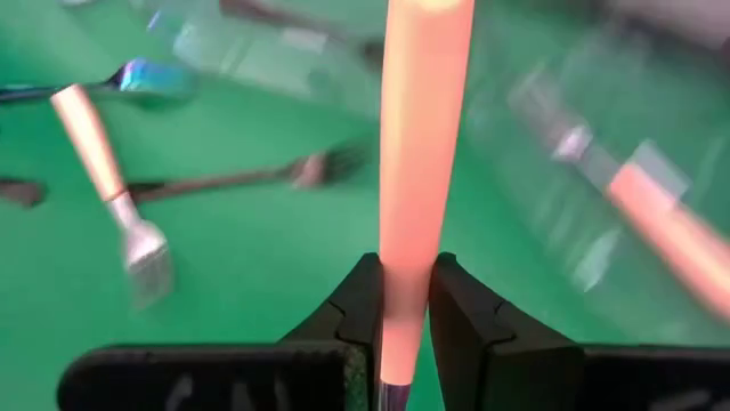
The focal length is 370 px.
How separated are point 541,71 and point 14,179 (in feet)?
1.422

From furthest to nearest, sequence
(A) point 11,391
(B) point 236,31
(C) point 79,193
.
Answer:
(B) point 236,31
(C) point 79,193
(A) point 11,391

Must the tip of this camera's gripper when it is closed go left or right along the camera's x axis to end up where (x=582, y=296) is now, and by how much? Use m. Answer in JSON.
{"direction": "right", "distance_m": 0.124}

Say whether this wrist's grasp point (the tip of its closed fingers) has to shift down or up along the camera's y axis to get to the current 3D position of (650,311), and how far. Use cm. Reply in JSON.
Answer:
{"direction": "down", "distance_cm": 4.4}

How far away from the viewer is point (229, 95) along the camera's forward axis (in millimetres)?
316

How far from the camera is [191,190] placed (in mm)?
288

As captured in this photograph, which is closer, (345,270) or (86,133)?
(345,270)

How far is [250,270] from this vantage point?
26.1 cm

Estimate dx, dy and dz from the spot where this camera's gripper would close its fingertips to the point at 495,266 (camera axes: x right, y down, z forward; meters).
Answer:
(0.073, 0.021, 0.136)

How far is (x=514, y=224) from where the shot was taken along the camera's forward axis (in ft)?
0.832

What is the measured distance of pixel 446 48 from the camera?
73 mm

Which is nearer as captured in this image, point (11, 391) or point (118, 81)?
point (11, 391)

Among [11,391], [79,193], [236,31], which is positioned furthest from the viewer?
[236,31]

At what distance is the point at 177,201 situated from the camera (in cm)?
28.5

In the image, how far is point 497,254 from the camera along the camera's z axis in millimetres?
248

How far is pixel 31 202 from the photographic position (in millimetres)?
287

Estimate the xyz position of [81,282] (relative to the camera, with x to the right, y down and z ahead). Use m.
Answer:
(-0.209, 0.054, 0.264)

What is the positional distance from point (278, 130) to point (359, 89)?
0.074 m

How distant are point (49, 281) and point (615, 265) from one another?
390 mm

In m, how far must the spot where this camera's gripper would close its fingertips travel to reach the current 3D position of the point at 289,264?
0.167

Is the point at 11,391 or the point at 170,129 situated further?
the point at 170,129

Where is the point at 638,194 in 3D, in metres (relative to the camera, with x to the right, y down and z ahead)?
(0.176, -0.008, 0.240)

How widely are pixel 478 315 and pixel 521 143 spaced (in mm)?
234

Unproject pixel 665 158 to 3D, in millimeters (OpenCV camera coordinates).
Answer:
(199, -33, 246)

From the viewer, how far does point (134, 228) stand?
273 millimetres

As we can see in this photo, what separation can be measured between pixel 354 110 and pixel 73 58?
27.0 centimetres

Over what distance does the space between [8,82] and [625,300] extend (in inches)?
20.53
